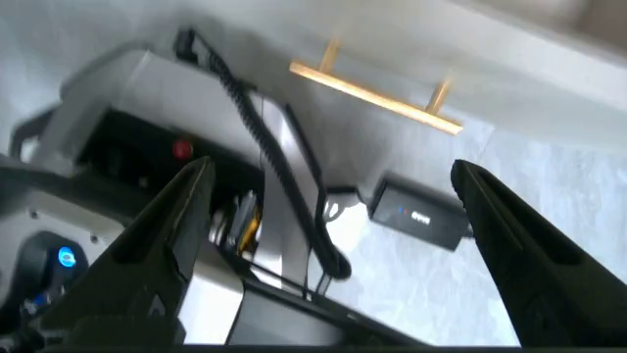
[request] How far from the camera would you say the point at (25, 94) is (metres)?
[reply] 0.795 metres
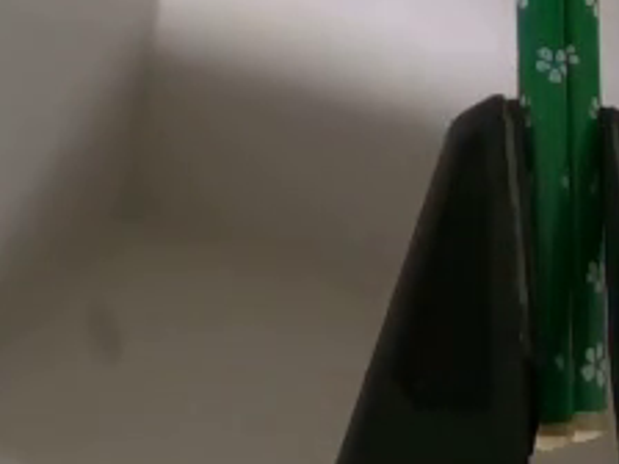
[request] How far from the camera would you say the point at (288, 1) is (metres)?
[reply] 0.297 metres
